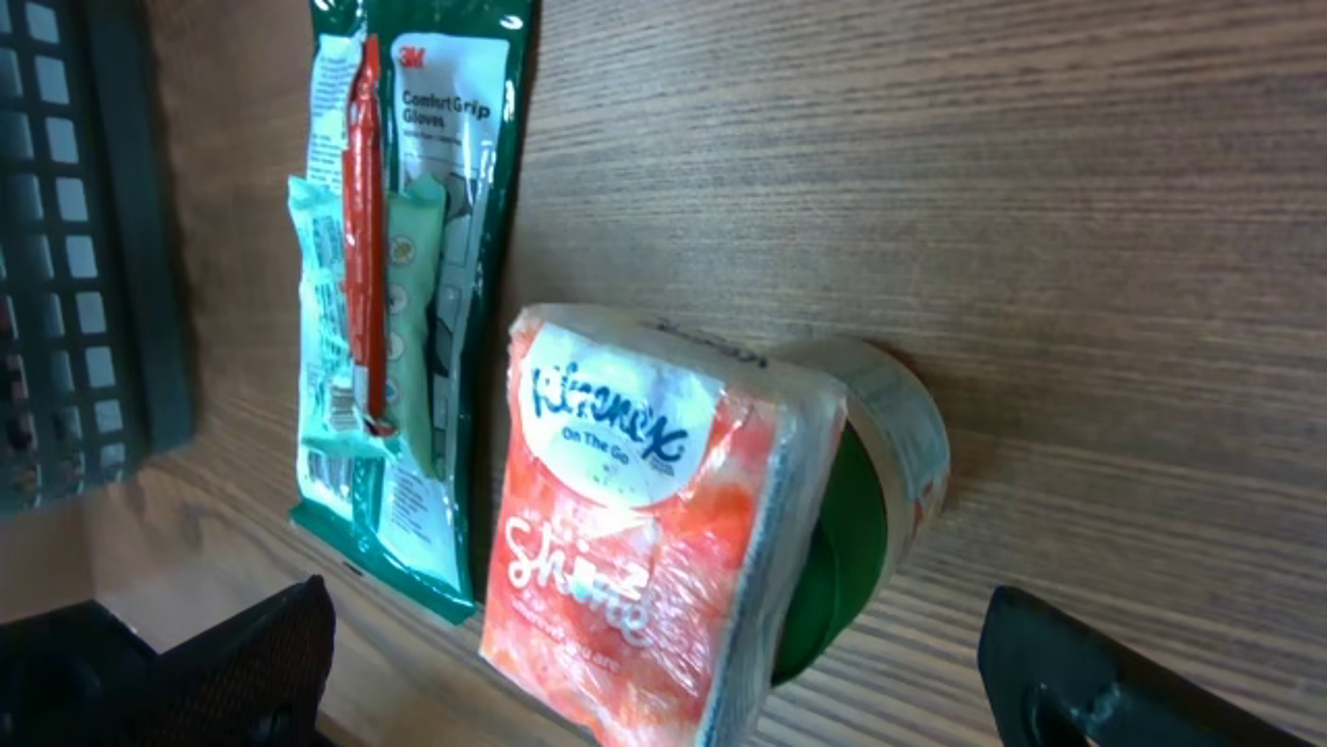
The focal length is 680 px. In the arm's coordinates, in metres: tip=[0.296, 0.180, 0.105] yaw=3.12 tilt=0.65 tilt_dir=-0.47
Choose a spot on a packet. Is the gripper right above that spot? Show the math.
Packet: pixel (674, 432)
Where the gripper would land: (690, 594)
Error right in the picture ~ -0.003 m
Error up in the picture ~ 0.025 m
Picture right, in the arm's axes = (cos(yaw), sin(yaw)) = (cos(3.12), sin(3.12)) = (-1.000, 0.022)
Picture up, in the arm's axes = (-sin(yaw), cos(yaw)) = (-0.022, -1.000)
Move = error right * picture right + error up * picture up = -0.003 * (-1.000, 0.022) + 0.025 * (-0.022, -1.000) = (0.002, -0.025) m
Target = tip + move = (0.296, 0.180) + (0.002, -0.025) = (0.298, 0.155) m
Distance to move = sqrt(0.002**2 + (-0.025)**2) = 0.025 m
Lined up (within 0.02 m)? 0.025 >= 0.02, so no
